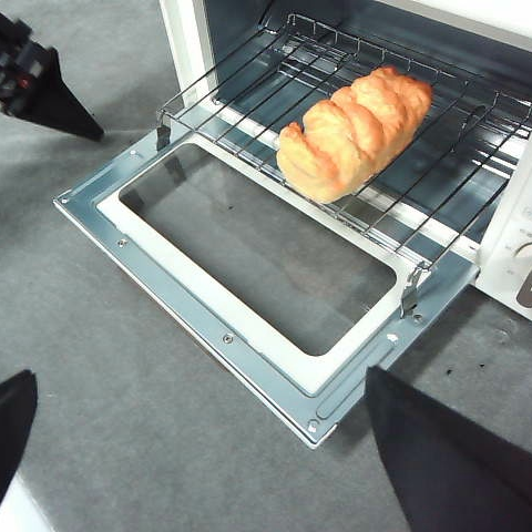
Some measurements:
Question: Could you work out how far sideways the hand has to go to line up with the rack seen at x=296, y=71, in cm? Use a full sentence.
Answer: The side offset from the fingertips to the rack seen at x=296, y=71 works out to 9.5 cm right.

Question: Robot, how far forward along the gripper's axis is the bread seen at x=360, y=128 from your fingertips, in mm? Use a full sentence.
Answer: Measured along the approach axis, the fingertips are short of the bread seen at x=360, y=128 by 212 mm.

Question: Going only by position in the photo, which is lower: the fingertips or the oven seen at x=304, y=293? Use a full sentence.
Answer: The fingertips are lower in the photo.

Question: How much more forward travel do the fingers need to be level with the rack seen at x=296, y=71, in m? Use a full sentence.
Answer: The along-axis distance from the fingertips to the rack seen at x=296, y=71 works out to 0.430 m.

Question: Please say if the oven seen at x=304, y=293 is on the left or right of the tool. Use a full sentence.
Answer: The lateral correction needed for the oven seen at x=304, y=293 is to the right.

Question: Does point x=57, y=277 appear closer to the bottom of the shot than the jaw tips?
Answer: No.

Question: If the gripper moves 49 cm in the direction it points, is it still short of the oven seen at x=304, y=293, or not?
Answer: No

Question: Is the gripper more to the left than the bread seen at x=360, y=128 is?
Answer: Yes

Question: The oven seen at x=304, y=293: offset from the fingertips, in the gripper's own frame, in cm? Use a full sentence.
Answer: In gripper coordinates, the offset from the fingertips to the oven seen at x=304, y=293 is 8.1 cm right, 9.1 cm down and 25.3 cm forward.

